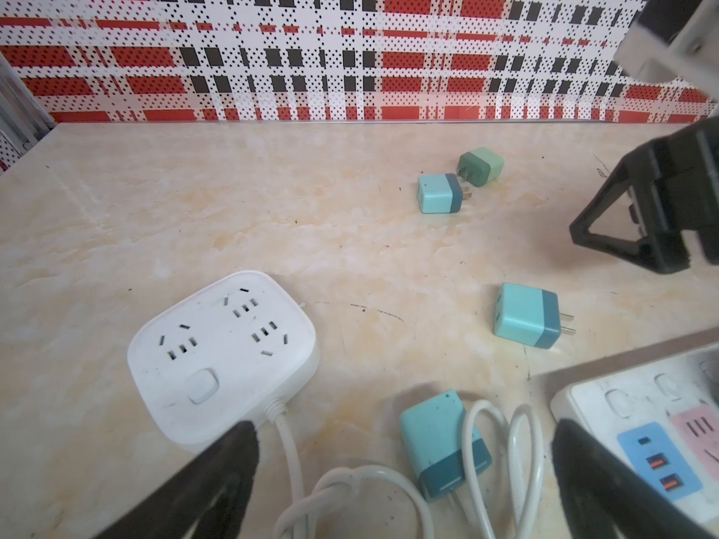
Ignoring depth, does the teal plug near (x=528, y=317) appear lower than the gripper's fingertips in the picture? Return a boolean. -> False.
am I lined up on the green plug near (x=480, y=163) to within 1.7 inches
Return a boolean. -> false
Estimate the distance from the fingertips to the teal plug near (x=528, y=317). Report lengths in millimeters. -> Approximately 172 millimeters.
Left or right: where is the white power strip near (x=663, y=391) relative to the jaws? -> Pretty sure it's right.
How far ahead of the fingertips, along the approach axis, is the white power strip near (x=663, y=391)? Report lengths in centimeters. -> Estimated 8.2 centimeters.
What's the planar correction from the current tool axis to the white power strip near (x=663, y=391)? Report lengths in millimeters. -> Shift 174 millimeters right and 73 millimeters down.
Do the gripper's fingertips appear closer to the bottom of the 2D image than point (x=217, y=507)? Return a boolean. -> False.
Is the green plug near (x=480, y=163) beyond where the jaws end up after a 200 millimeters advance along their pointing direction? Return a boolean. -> true
